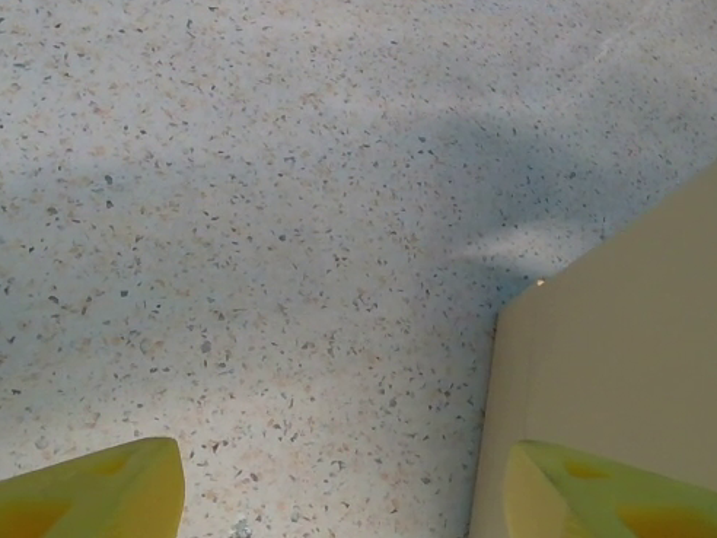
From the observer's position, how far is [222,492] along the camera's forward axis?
8.34 inches

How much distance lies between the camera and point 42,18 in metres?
0.255

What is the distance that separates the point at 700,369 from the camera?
0.460ft

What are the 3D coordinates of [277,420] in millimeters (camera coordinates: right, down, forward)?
(-33, 62, 231)

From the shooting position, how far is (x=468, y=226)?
313 millimetres

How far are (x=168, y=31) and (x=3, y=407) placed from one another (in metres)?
0.193

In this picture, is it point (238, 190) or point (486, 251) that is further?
point (486, 251)

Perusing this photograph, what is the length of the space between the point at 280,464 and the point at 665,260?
0.155 metres

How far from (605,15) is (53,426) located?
1.581 feet

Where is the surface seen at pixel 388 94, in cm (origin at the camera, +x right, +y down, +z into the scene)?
(1.7, -10.1, 32.6)

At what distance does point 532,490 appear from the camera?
3.25 inches

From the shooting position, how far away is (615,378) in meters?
0.172

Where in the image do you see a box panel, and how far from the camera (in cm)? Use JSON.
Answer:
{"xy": [657, 349], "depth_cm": 15.8}

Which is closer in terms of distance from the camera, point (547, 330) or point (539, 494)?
point (539, 494)

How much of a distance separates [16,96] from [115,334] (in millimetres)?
115

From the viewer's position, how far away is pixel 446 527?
0.243 meters

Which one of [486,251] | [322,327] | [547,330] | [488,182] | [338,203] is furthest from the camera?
[488,182]

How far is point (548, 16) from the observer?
0.425 meters
